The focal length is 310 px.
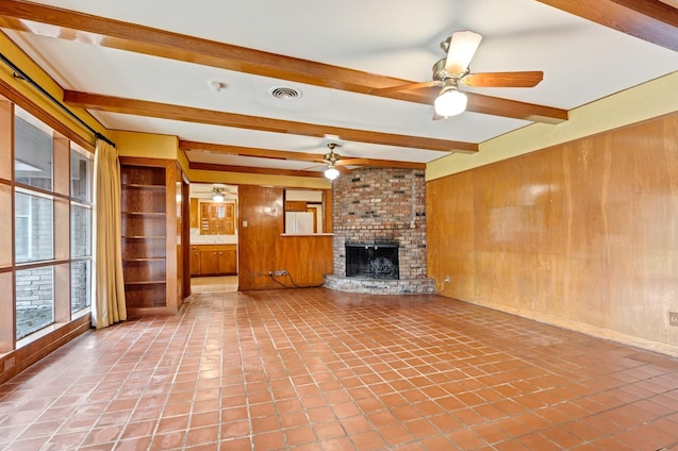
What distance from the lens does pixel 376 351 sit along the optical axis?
2975 millimetres

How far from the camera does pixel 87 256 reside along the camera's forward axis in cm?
379

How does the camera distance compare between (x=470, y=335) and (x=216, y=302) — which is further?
(x=216, y=302)

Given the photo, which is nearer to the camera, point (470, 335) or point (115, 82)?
point (115, 82)

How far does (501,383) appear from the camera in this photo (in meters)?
2.33

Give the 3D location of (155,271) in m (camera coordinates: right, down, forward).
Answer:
(-2.69, 0.68, 4.56)

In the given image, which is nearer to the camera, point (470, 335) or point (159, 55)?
point (159, 55)

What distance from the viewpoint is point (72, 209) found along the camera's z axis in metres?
3.57

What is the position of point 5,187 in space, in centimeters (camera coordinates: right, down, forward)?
(-257, -29, 239)

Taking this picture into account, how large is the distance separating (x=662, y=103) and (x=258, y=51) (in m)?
3.63

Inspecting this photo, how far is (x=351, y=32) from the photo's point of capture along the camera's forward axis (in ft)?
7.11

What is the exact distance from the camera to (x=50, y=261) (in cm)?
305

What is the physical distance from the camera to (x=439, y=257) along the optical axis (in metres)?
5.85

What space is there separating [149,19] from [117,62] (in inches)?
30.1

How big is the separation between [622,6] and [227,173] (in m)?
6.06

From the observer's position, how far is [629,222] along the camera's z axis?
3122mm

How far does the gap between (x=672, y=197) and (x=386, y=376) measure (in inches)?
120

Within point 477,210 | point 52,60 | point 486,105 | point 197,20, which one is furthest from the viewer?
point 477,210

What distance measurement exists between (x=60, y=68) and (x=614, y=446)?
4710 millimetres

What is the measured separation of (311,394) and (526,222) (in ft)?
11.8

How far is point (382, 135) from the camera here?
174 inches

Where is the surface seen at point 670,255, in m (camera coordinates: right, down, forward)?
(3.03, 0.28, 2.85)

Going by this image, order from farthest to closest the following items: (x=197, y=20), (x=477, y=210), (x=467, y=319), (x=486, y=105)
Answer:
(x=477, y=210) > (x=467, y=319) > (x=486, y=105) > (x=197, y=20)
